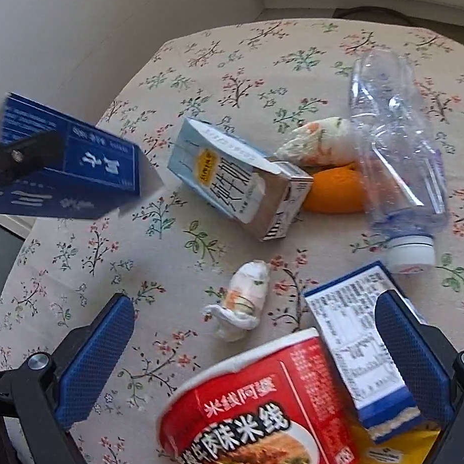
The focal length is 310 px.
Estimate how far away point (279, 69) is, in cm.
30.4
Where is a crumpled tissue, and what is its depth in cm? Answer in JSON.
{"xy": [243, 296], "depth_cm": 18.8}
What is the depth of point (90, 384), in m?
0.071
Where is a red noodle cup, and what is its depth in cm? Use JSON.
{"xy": [256, 426], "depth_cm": 12.4}
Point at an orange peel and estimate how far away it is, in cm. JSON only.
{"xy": [333, 192], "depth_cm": 21.5}
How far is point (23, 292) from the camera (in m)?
0.287
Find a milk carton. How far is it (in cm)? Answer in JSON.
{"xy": [241, 182], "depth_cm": 21.5}
